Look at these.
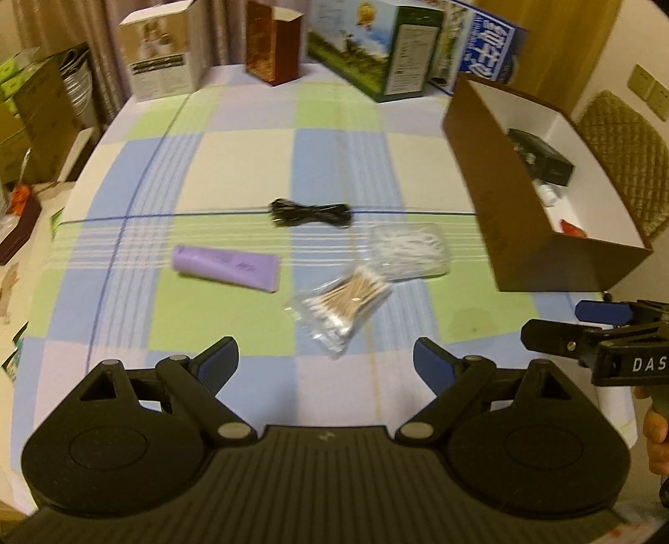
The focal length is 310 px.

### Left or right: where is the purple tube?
left

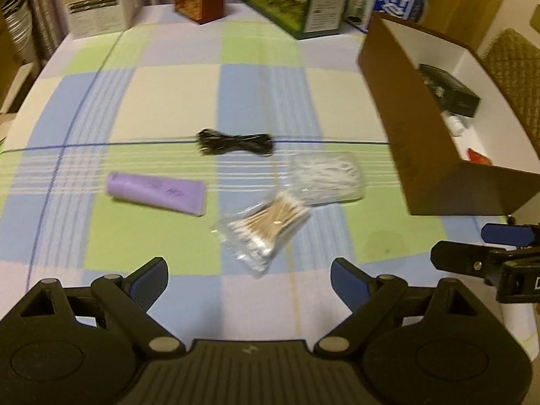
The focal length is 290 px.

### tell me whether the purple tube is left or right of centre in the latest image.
left

